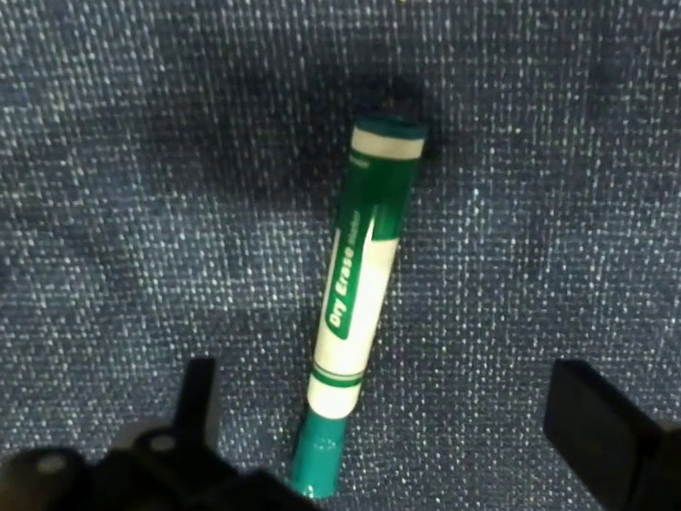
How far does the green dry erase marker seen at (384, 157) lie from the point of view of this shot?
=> about 16.8 centimeters
